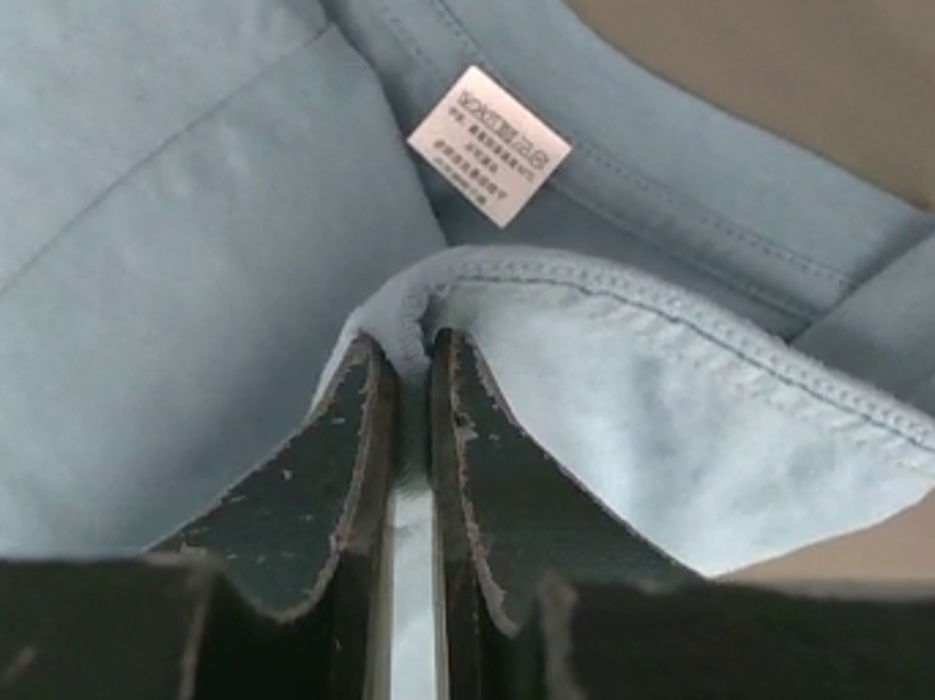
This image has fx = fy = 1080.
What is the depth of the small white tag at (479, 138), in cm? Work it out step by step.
Real span ≈ 2.5 cm
Edge pixels: (439, 104), (536, 188)
Span in pixels = √((536 − 439)² + (188 − 104)²) = 128 px
Depth = focal length × real span / span in pixels = 1080 × 2.5 / 128 = 21.1 cm
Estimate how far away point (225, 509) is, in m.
0.085
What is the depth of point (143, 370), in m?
0.224
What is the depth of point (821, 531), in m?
0.211
